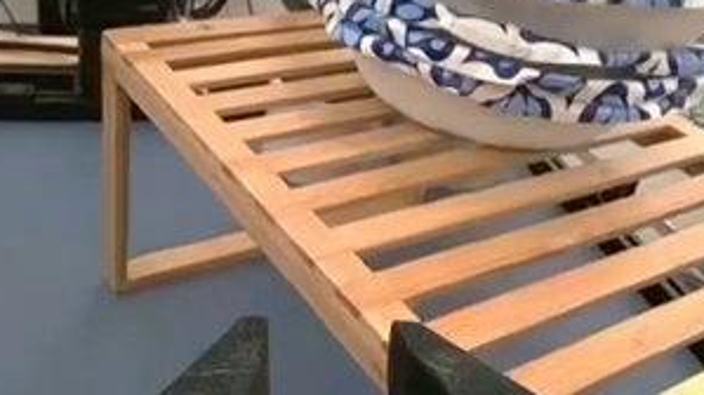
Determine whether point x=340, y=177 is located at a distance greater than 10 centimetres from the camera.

yes

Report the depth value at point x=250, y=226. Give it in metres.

0.300 metres

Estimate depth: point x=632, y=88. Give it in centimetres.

29.6 centimetres

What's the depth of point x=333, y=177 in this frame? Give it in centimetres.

32.6 centimetres

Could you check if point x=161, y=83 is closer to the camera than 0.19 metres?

no

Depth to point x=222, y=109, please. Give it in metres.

0.345 metres

